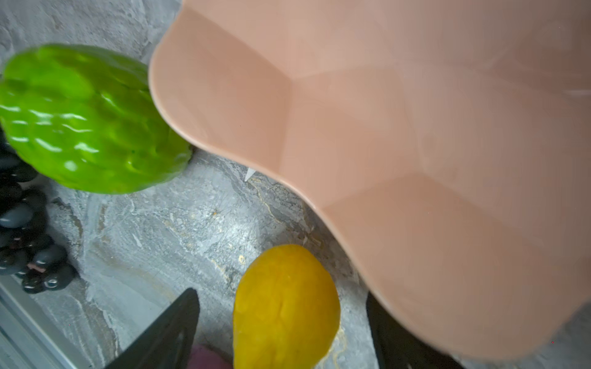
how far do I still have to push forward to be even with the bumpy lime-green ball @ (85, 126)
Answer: 0.025 meters
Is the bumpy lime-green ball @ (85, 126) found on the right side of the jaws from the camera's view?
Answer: no
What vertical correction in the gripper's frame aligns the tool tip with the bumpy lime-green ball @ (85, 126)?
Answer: 0.068 meters up
